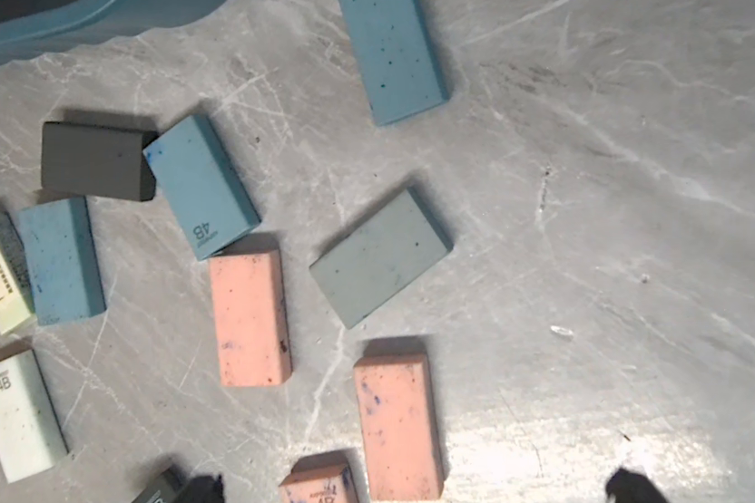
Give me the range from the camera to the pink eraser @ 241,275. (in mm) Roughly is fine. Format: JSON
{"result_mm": 218}
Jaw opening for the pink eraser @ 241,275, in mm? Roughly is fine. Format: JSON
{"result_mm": 26}
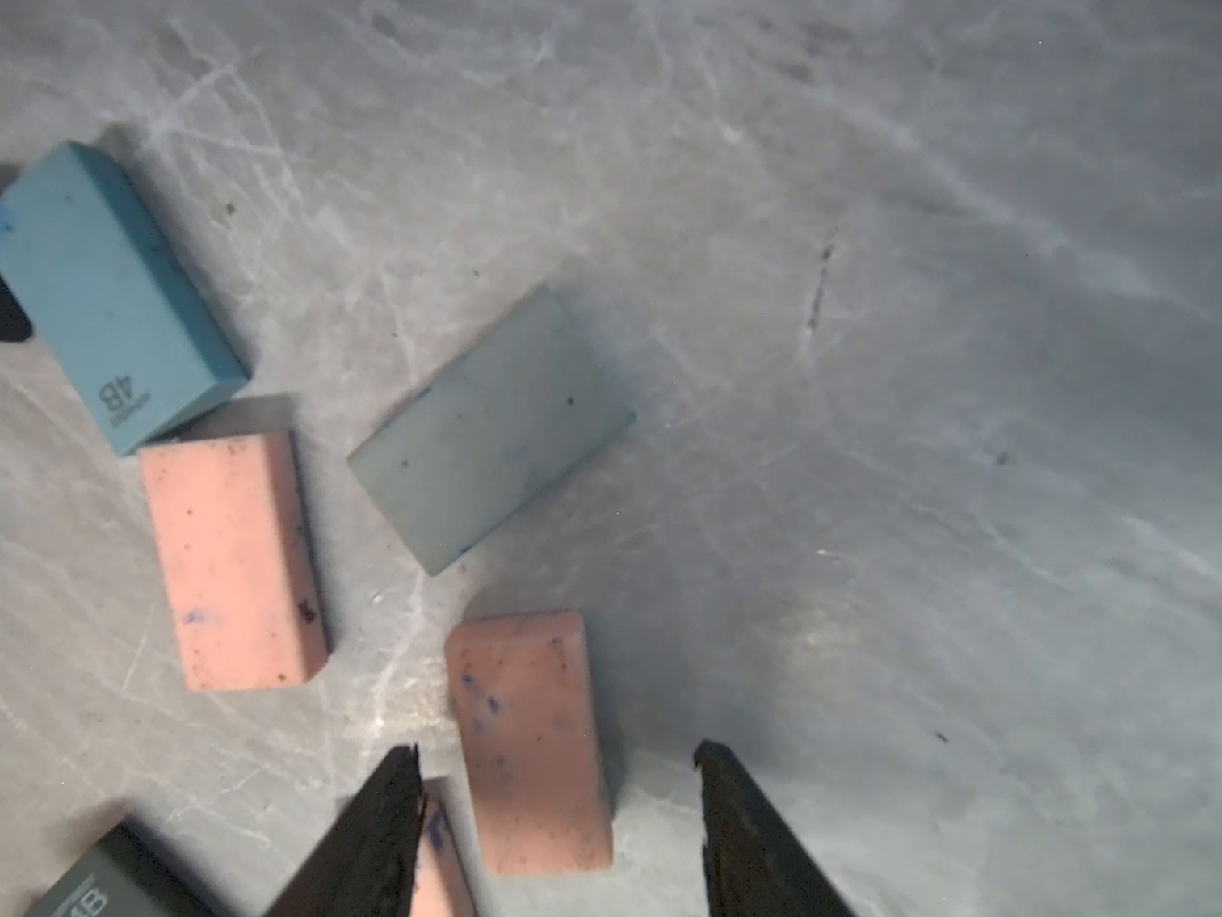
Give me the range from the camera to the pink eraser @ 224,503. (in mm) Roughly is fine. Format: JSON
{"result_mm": 96}
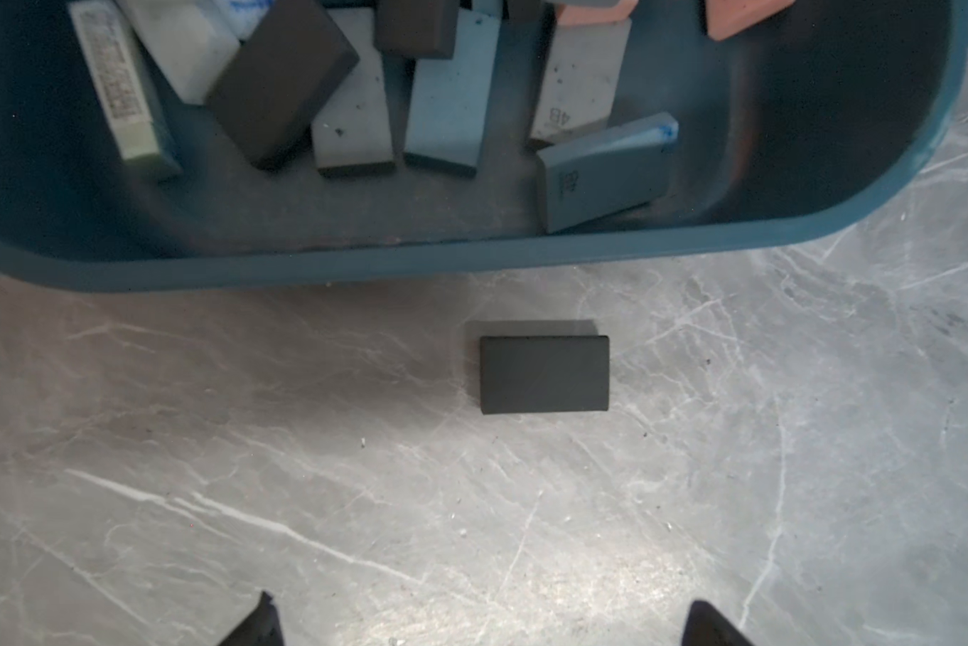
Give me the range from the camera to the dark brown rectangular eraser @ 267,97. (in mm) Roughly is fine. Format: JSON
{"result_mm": 141}
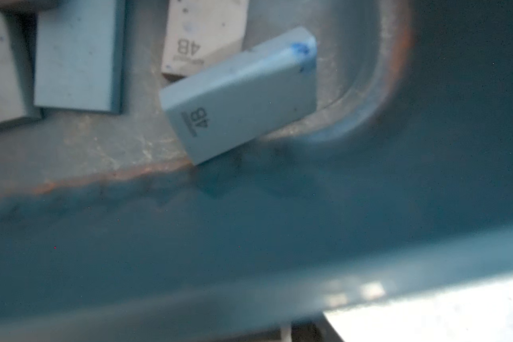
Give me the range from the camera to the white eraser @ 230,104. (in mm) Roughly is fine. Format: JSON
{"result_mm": 76}
